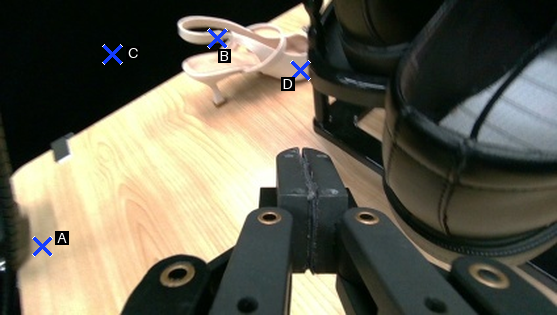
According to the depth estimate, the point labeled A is 12 in from the camera.
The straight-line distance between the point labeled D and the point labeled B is 4 in.
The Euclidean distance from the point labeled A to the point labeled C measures 14 in.
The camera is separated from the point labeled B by 13 in.
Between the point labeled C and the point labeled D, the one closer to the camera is the point labeled D.
